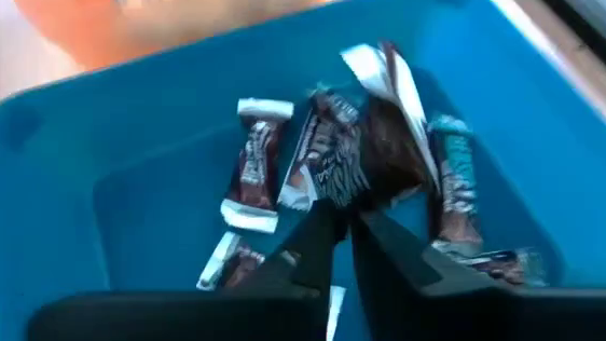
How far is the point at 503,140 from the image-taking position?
0.208 metres

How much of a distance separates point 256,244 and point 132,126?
0.092 meters

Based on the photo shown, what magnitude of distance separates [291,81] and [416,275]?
0.170 m

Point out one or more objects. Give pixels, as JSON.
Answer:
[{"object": "dark candy", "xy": [348, 162]}]

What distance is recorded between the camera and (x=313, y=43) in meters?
0.197

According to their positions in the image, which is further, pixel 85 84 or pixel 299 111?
pixel 299 111

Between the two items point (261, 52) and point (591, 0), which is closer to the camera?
point (261, 52)

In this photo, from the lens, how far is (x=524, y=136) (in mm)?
194

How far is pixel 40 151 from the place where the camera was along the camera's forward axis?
0.558 ft

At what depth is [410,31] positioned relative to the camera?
223mm

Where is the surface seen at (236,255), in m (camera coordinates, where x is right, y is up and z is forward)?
(-0.033, -0.042, 0.178)

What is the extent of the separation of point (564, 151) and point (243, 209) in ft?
0.557

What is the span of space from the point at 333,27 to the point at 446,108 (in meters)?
0.099

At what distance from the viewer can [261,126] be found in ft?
0.656

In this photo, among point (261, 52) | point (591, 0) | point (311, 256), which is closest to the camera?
point (311, 256)

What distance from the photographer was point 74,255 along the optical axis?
0.562 feet

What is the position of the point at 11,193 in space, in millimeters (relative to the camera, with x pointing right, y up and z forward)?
(-117, -9, 145)

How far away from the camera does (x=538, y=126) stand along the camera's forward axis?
0.183m
